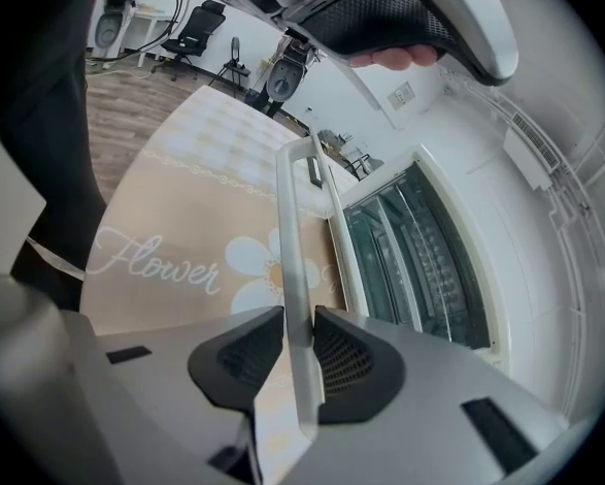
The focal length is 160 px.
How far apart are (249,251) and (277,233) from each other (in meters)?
0.068

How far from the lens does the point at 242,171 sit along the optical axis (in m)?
0.279

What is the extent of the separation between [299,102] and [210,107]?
2977mm

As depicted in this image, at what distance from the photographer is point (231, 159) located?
27.1 centimetres

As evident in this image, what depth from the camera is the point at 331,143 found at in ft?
9.419

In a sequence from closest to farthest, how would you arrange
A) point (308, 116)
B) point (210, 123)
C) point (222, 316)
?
point (222, 316), point (210, 123), point (308, 116)

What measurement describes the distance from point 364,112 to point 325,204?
3.452 metres

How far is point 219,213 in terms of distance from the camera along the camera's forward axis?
21.8 cm

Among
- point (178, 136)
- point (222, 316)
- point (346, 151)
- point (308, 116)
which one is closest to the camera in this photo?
point (222, 316)

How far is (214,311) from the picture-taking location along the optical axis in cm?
16.7

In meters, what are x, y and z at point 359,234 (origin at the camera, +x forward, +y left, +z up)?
(0.424, -0.160, 0.021)

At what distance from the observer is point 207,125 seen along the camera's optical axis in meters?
0.257

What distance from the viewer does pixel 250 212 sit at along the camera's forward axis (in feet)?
0.852

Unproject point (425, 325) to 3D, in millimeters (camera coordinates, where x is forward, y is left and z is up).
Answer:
(316, -312, -217)

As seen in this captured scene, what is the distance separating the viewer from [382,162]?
9.662 ft

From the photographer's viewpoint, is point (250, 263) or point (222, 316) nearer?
point (222, 316)

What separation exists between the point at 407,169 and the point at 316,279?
10.79 inches

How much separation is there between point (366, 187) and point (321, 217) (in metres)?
0.138

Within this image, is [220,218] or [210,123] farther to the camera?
[210,123]

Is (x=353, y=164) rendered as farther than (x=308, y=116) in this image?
Yes

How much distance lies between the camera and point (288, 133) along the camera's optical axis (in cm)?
48.1

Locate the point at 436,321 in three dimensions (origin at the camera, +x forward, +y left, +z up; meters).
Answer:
(0.305, -0.340, -0.206)
